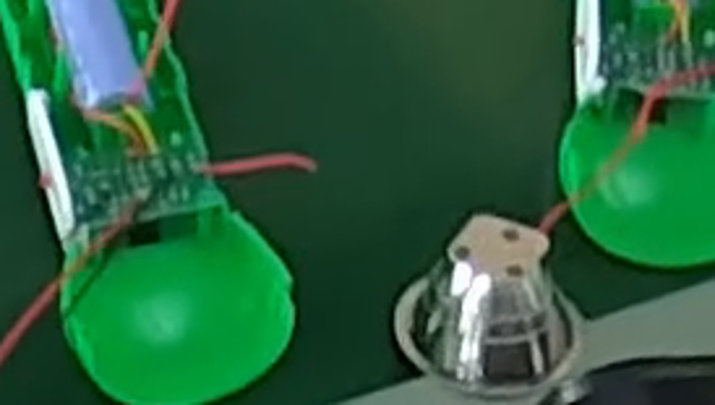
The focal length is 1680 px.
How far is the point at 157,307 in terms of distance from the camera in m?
0.387

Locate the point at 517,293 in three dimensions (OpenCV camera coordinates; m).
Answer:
(0.036, 0.020, 0.384)

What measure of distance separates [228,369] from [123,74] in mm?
79

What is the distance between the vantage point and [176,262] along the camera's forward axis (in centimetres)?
39.3

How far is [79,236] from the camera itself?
38.1 centimetres

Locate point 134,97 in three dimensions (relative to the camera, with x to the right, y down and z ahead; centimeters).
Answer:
(-5.3, -2.5, 40.1)

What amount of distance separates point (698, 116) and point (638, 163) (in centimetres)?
2.3

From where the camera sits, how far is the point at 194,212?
15.46 inches

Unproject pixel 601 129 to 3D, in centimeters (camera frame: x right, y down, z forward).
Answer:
(5.9, -1.8, 41.6)

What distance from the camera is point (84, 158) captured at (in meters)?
0.394

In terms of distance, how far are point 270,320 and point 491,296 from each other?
5.0 centimetres

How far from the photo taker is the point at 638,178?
41.7cm

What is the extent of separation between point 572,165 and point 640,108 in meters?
0.022

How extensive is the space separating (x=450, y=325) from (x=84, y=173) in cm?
9.2

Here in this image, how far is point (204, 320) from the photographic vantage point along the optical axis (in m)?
0.384

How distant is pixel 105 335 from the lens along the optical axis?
0.385 m

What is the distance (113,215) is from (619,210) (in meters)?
0.123

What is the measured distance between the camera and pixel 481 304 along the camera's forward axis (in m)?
0.388
